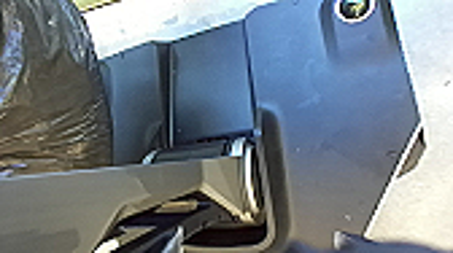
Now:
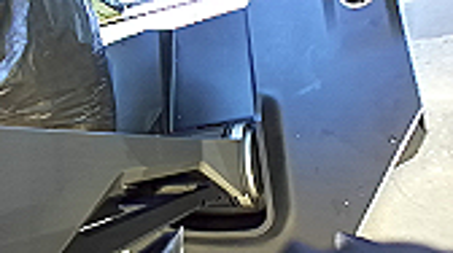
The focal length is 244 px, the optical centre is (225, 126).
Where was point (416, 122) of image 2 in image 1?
[416, 135]
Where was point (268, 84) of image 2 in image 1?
[267, 98]
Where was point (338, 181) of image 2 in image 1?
[338, 196]
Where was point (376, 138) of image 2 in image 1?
[375, 152]
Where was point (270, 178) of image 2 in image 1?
[270, 193]
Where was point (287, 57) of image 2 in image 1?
[285, 71]
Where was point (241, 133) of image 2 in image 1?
[241, 149]
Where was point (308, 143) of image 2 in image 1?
[308, 158]
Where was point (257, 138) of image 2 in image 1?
[257, 153]
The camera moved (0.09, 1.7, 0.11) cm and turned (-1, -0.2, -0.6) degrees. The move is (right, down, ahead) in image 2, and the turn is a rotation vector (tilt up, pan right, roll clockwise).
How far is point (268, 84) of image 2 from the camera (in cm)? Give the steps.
Match in image 1: (267, 98)
Lens distortion: small
Without the rotation = (267, 98) rotated by (1, 0.2, 0.6) degrees = (268, 94)
Disparity in y = 94 - 84 = 10 px
Pixels from centre = 94 - 126 = -32 px
Depth = (focal length * move down - pixels from centre * move ahead) / disparity = (244 * 1.7 - (-32) * 0.11) / 10 = (414.8 - (-3.52)) / 10 = 418.32 / 10 = 41.8 cm
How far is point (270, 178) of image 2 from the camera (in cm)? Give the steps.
Match in image 1: (270, 193)
Lens distortion: small
Without the rotation = (270, 193) rotated by (1, 0.2, 0.6) degrees = (270, 189)
Disparity in y = 189 - 178 = 11 px
Pixels from centre = 189 - 126 = 63 px
Depth = (focal length * move down - pixels from centre * move ahead) / disparity = (244 * 1.7 - 63 * 0.11) / 11 = (414.8 - 6.93) / 11 = 407.87 / 11 = 37.1 cm
